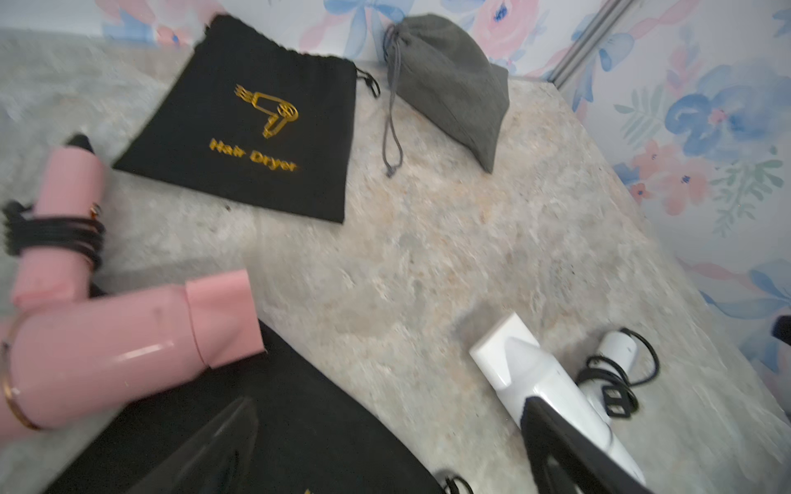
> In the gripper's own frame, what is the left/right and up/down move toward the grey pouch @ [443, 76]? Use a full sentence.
The sideways and vertical offset from the gripper's axis to the grey pouch @ [443, 76] is 2.8 in right and 4.6 in up.
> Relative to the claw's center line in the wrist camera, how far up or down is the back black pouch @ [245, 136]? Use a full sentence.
Viewed through the wrist-mounted camera, the back black pouch @ [245, 136] is displaced vertically from the gripper's boresight by 2.2 in up.
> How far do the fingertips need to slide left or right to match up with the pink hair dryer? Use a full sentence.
I need to move sideways to line up with the pink hair dryer, and the move is 6.7 in left.
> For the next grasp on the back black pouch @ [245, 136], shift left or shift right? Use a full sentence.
Relative to the gripper, the back black pouch @ [245, 136] is on the left.
